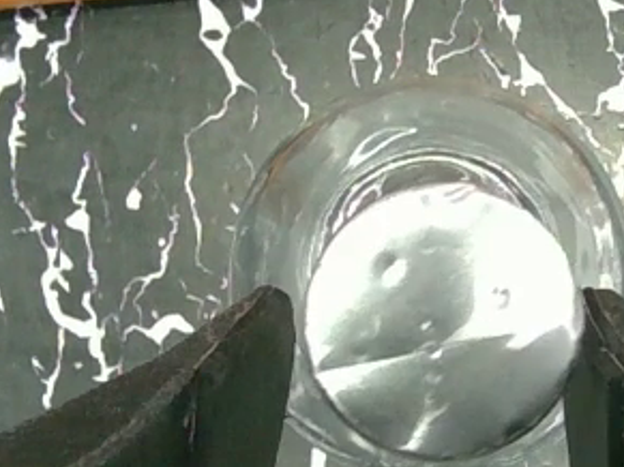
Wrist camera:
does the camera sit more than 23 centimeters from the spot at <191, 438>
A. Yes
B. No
B
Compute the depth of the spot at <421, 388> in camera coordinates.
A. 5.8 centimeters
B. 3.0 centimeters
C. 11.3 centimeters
C
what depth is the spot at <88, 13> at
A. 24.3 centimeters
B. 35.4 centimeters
B
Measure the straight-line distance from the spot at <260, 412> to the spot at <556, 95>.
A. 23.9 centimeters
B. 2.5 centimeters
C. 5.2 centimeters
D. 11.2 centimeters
A
